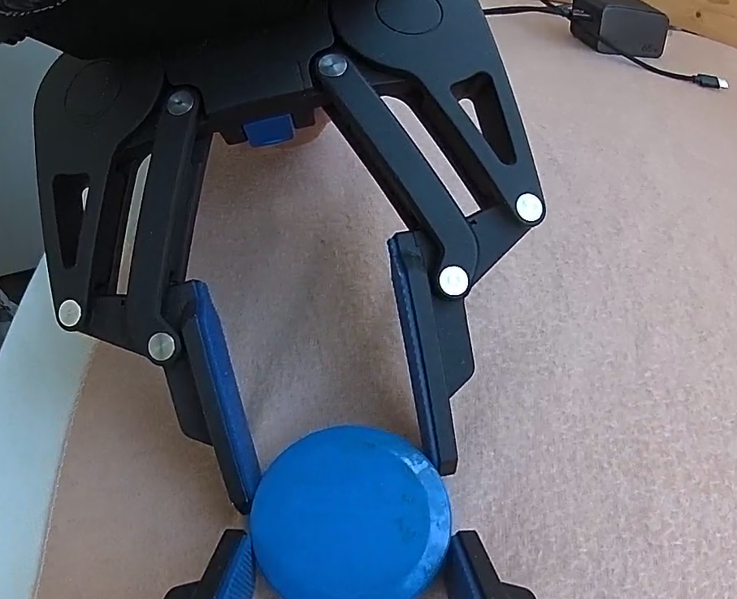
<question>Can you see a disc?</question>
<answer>yes</answer>
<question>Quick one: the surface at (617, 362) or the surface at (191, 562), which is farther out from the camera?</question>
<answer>the surface at (617, 362)</answer>
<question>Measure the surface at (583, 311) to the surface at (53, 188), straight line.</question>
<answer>16.9 centimetres</answer>
